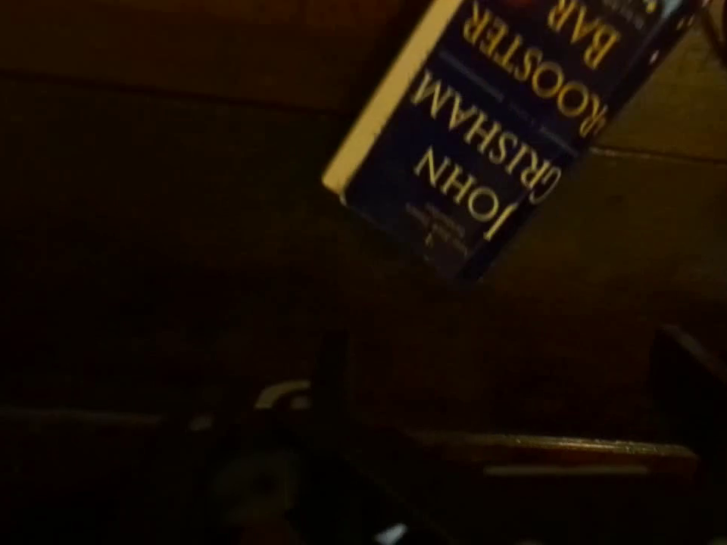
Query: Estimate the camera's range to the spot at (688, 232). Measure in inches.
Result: 12.7 in from the camera.
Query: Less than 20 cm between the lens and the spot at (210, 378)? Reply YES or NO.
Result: NO
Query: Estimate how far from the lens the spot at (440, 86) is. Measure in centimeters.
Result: 25.6 cm or so.
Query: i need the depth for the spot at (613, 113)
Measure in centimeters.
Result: It's roughly 25.1 cm from the lens.
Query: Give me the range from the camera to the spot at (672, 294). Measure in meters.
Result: Estimated at 0.346 m.
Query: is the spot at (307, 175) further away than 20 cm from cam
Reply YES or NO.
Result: YES
